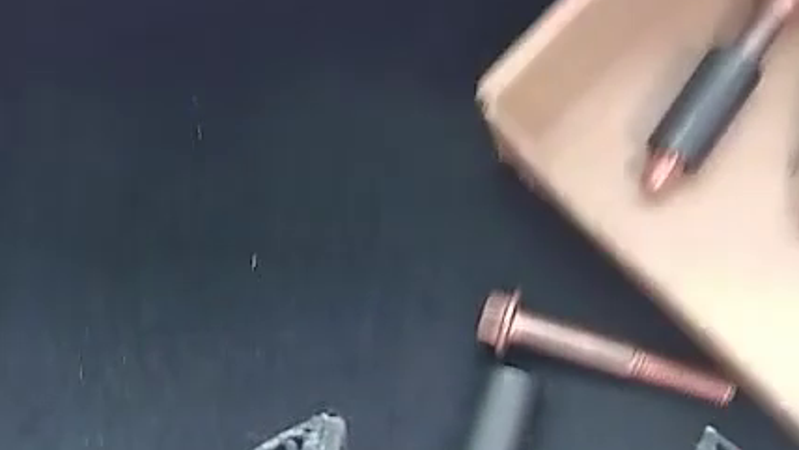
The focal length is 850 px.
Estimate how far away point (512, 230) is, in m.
0.27
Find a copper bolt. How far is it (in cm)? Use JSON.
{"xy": [600, 351], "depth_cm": 24.6}
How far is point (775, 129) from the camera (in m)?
0.24
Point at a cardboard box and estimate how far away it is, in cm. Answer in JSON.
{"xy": [609, 159], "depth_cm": 25.8}
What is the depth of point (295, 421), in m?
0.28
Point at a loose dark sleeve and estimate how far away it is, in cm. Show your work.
Location: (497, 424)
Endpoints: (474, 423), (523, 437)
Size in the image = sqrt((523 - 474)^2 + (437 - 423)^2) = 51 px
Real size ≈ 1.4 cm
Distance from the camera = focal length * real size / size in the image = 850 * 1.4 / 51 = 23.3 cm
